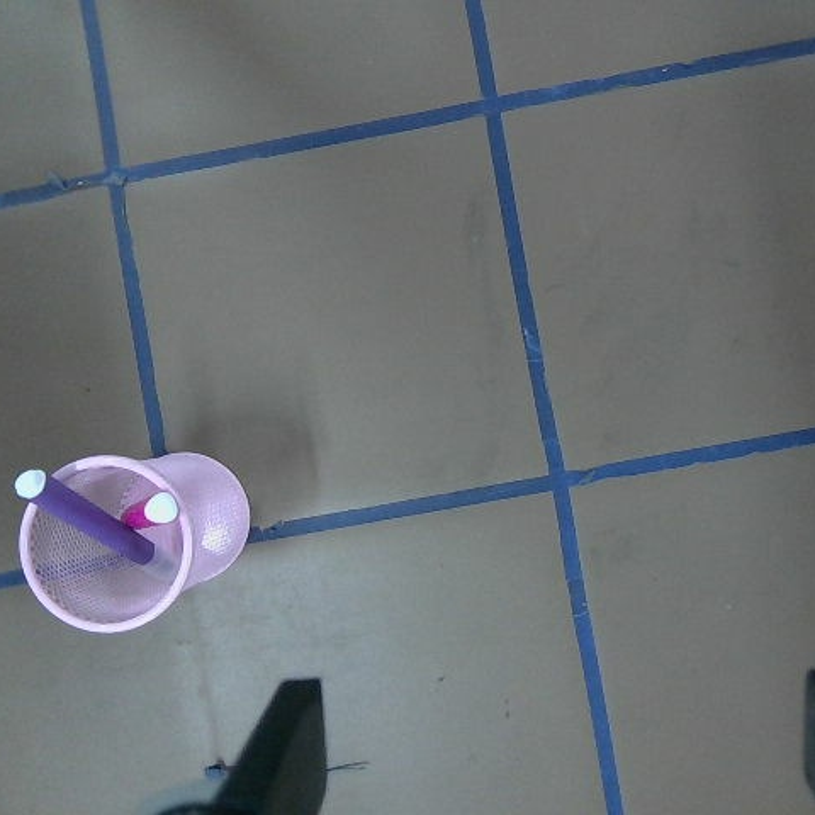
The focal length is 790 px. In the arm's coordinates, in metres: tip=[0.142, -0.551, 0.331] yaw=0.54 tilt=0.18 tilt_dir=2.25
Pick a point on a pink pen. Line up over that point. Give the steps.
Pink pen: at (160, 510)
Spot straight below the gripper: (537, 533)
Gap right in the picture ≈ -0.186 m
Gap up in the picture ≈ 0.026 m
Picture right, in the arm's axes = (cos(yaw), sin(yaw)) = (cos(0.54), sin(0.54)) = (0.858, 0.514)
Picture up, in the arm's axes = (-sin(yaw), cos(yaw)) = (-0.514, 0.858)
Move = gap right * picture right + gap up * picture up = -0.186 * (0.858, 0.514) + 0.026 * (-0.514, 0.858) = (-0.173, -0.073) m
Goal = tip + move = (0.142, -0.551) + (-0.173, -0.073) = (-0.031, -0.624) m
Distance to move = sqrt((-0.173)^2 + (-0.073)^2) = 0.188 m
Already lined up (within 0.02 m)? 0.188 >= 0.02, so no
